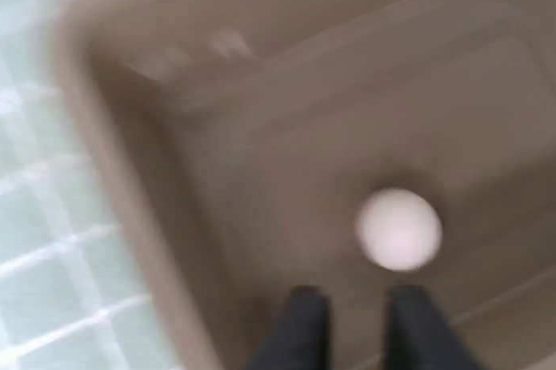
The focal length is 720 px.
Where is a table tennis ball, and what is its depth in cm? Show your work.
Location: (396, 219)
Edge pixels: (356, 230), (442, 230)
Span in pixels = 442 - 356 = 86 px
Actual span ≈ 4.3 cm
Depth = focal length · actual span / span in pixels = 720 · 4.3 / 86 = 36.0 cm
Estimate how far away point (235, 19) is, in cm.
32.7
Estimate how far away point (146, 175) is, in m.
0.300
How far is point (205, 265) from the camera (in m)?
0.319
